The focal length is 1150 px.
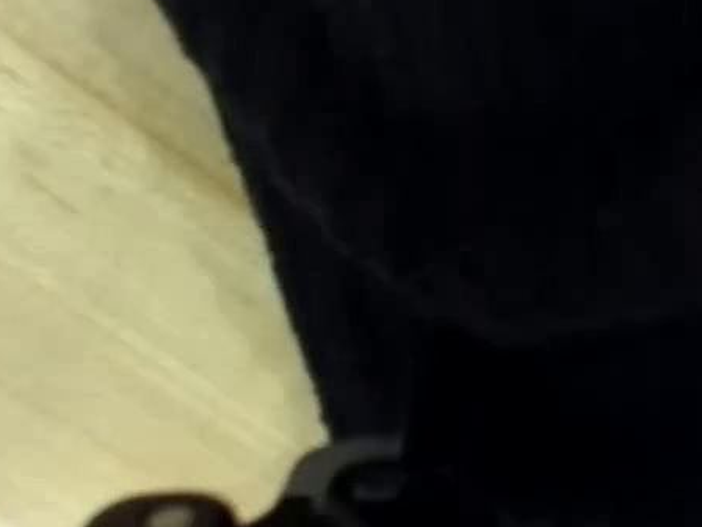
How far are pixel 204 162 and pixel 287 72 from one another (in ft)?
0.117

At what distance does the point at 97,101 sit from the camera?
0.168m

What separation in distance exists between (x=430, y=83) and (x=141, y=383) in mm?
70

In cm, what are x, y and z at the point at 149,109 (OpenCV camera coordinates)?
(-2.7, -2.1, 16.9)

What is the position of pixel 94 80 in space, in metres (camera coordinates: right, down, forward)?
(-0.034, -0.025, 0.167)

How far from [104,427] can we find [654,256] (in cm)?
8.8

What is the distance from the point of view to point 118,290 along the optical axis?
0.569ft

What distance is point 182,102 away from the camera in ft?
0.557

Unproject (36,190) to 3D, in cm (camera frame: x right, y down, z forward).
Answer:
(-4.2, -1.0, 16.9)

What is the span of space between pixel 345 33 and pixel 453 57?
0.044 feet

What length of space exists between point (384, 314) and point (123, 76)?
0.168 feet

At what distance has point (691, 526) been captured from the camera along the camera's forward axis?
138 mm

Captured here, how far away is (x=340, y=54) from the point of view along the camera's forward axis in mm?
137

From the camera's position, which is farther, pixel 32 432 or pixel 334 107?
pixel 32 432

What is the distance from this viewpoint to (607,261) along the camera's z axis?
0.129 metres

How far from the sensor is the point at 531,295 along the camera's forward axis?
0.131 meters

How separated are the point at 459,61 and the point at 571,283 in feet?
0.092

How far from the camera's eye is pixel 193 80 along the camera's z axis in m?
0.169

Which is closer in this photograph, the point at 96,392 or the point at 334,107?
the point at 334,107

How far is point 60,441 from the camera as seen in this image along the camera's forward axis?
17.7 cm
